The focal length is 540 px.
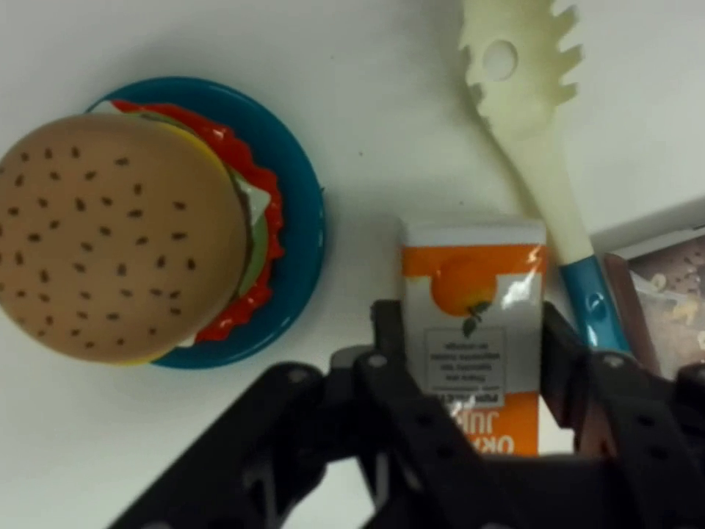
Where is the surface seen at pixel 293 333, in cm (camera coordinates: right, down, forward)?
(-2.1, 2.5, 19.4)

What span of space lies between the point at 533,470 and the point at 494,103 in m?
0.12

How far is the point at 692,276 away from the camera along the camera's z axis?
16.0cm

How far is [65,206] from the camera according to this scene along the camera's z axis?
12.3 centimetres

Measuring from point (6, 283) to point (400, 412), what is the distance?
3.84 inches

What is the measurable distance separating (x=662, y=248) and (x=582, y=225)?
0.081 feet

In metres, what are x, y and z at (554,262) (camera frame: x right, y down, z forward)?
(0.069, -0.001, 0.183)

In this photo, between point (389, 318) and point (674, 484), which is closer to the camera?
point (674, 484)

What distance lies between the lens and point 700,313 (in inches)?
6.31

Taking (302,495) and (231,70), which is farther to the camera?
(231,70)

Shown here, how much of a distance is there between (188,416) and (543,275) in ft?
0.45

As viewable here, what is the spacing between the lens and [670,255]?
0.16m

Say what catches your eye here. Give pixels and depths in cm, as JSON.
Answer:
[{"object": "table", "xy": [366, 125], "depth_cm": 18.1}, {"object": "orange juice carton", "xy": [465, 289], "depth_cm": 14.7}, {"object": "teal dish", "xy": [301, 221], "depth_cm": 17.6}]

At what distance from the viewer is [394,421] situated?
0.10 metres

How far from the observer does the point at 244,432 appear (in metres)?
0.10

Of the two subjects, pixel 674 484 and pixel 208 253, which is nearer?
pixel 674 484

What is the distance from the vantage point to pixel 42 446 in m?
0.21

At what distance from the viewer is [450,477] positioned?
0.269 feet
